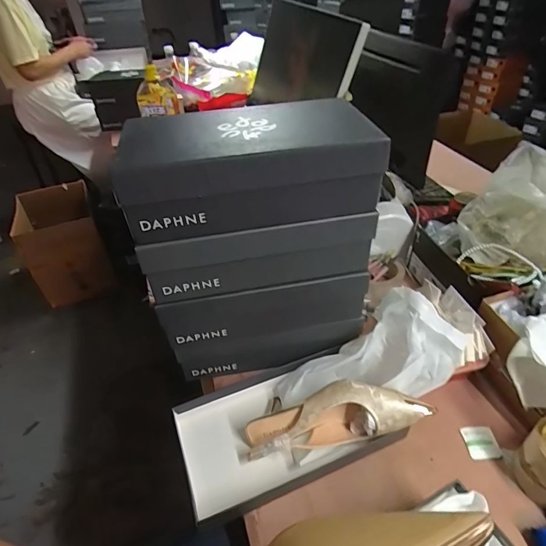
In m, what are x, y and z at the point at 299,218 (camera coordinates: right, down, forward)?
(0.032, -0.066, 0.463)

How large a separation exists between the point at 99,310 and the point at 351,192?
4.932 ft

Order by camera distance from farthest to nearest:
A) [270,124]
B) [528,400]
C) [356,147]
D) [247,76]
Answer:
[247,76], [528,400], [270,124], [356,147]

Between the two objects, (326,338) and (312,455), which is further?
(326,338)

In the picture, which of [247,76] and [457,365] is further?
[247,76]

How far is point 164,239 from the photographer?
449 millimetres

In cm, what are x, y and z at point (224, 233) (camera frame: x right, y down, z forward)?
(-5.8, -4.8, 45.7)

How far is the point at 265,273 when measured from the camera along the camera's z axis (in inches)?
20.02

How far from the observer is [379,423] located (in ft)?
1.646

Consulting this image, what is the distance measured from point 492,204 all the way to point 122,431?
49.71 inches

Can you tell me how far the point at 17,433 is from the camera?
4.237 ft

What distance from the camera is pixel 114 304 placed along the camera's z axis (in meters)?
1.669

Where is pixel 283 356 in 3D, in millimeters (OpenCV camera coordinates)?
(17, 137, 628)

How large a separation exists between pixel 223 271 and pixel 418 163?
669 mm

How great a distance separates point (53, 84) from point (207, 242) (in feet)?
5.242

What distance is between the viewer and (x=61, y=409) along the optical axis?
137.6 cm

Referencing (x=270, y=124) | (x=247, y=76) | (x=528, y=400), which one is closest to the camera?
(x=270, y=124)

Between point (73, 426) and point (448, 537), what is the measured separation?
1.406 m

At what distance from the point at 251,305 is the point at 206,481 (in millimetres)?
243

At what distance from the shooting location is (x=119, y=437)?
4.151 feet

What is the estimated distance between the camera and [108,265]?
63.86 inches

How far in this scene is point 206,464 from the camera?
0.527 m

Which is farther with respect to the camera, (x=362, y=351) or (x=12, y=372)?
(x=12, y=372)
